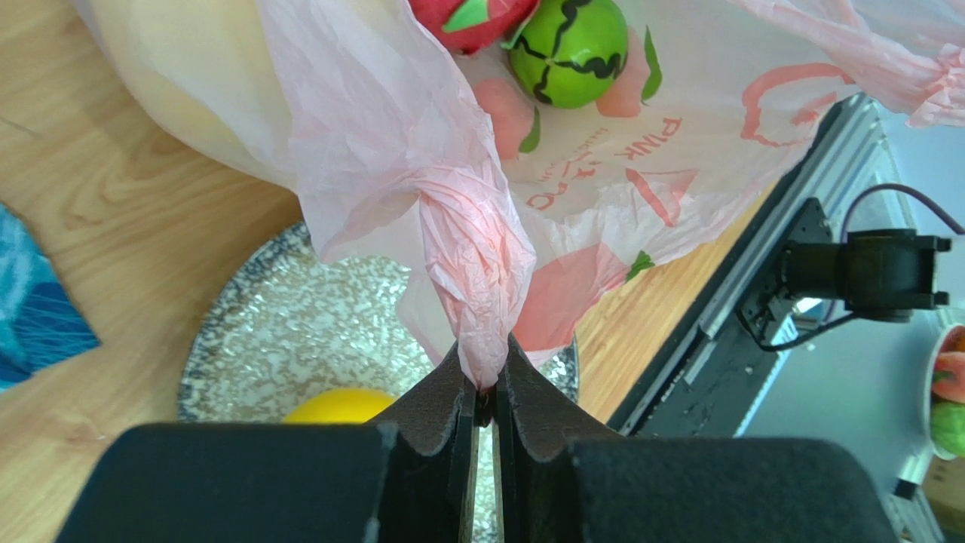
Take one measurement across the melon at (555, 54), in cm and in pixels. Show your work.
True size ≈ 8.2 cm
Edges: (507, 54), (627, 54)
Apparent size = 627 − 507 = 120 px
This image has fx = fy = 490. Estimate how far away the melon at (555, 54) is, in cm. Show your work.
Distance = focal length × true size ÷ apparent size = 490 × 8.2 ÷ 120 = 33.5 cm
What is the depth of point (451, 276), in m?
0.115
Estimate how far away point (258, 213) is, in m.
0.291
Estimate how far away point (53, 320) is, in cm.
24.0
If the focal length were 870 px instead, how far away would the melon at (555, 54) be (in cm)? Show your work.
Distance = focal length × true size ÷ apparent size = 870 × 8.2 ÷ 120 = 59.4 cm
